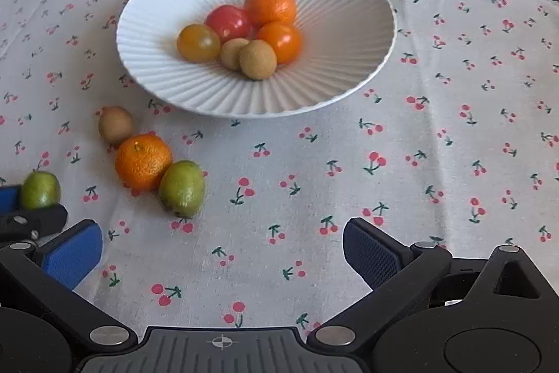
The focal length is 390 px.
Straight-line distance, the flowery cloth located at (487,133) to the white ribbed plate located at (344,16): fifteen centimetres.
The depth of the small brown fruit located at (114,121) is twenty-six centimetres.
